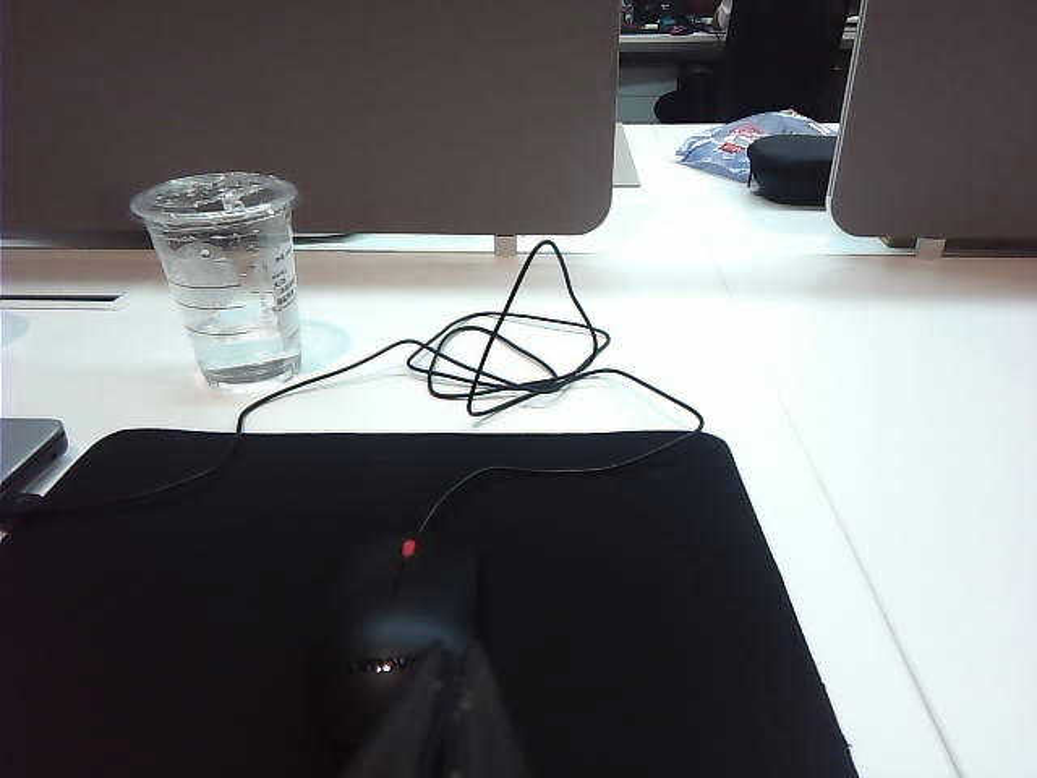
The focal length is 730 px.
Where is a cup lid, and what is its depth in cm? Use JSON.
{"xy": [206, 198], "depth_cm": 43.9}
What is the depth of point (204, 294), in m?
0.445
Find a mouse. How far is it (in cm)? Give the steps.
Location: (405, 590)
Edges: (335, 640), (467, 646)
Size in pixels = √((467 − 335)² + (646 − 640)²) = 132 px
Real size ≈ 4.8 cm
Distance = focal length × real size / size in pixels = 730 × 4.8 / 132 = 26.5 cm
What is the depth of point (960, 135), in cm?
64.2
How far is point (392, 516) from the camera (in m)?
0.364
